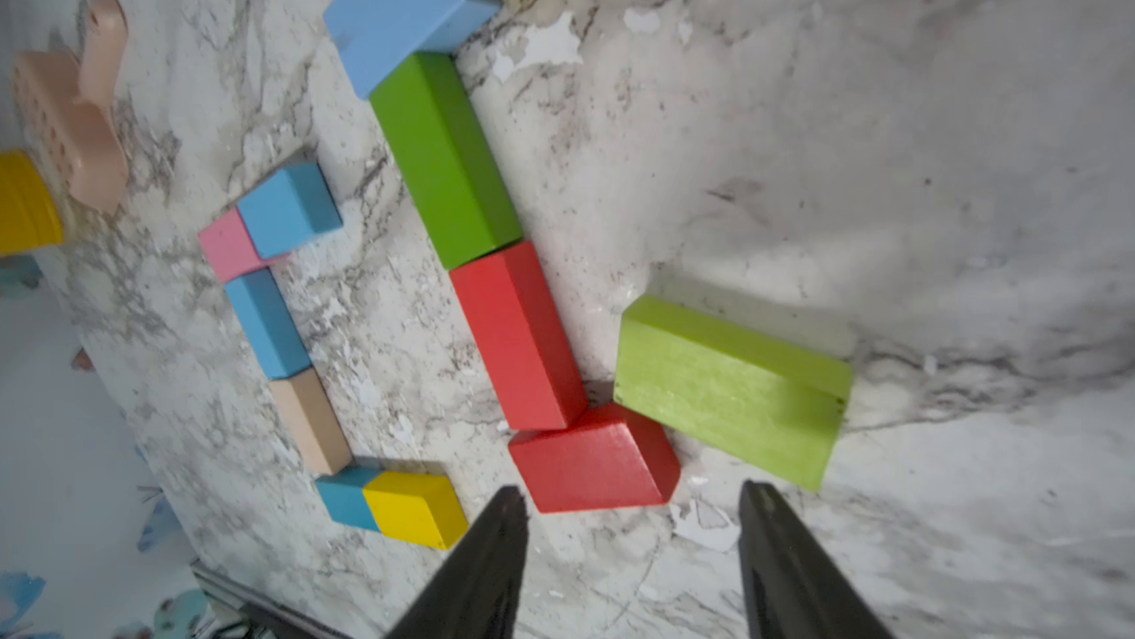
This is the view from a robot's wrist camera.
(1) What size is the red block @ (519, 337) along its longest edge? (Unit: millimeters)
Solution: Around 60 millimetres, longest side.
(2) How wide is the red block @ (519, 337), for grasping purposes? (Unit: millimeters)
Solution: The red block @ (519, 337): about 31 millimetres.
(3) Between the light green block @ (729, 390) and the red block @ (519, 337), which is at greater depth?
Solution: The red block is deeper.
